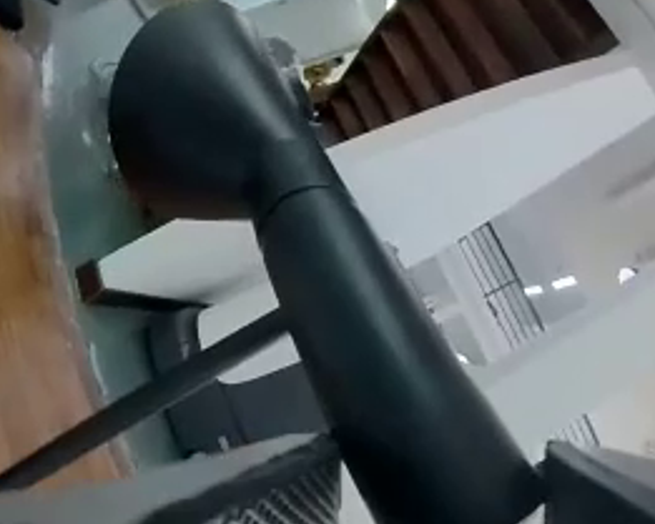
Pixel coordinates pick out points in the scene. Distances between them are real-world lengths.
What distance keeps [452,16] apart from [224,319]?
2193mm

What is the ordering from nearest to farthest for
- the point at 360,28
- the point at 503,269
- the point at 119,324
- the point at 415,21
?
the point at 119,324, the point at 415,21, the point at 360,28, the point at 503,269

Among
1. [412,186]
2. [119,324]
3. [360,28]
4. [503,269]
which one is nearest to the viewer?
[119,324]

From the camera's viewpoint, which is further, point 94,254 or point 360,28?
point 360,28

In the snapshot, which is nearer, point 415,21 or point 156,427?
point 156,427

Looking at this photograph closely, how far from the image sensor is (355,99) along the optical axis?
3157 mm

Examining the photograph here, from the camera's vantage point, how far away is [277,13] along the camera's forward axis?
3.697 meters

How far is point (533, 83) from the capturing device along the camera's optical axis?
1.193m

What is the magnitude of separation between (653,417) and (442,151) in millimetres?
7756

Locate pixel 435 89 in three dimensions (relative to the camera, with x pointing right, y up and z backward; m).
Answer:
(0.712, 1.235, -2.466)

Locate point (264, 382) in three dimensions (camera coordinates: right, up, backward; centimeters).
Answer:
(-23.5, -42.9, -138.2)

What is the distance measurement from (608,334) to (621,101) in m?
1.585

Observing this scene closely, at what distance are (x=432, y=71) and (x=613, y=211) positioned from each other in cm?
557.4

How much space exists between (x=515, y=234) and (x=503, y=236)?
24.3 centimetres

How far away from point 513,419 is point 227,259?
1.171 m

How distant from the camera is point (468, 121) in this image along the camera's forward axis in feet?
3.942

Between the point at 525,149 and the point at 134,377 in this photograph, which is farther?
the point at 525,149

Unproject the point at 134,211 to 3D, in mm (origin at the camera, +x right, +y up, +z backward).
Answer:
(-981, 244, -1930)

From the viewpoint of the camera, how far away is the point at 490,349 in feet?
20.391

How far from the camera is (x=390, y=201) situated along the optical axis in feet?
5.737

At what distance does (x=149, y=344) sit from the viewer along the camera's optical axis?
152.0 centimetres

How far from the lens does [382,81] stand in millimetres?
2788

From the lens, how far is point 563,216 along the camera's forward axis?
600.0cm
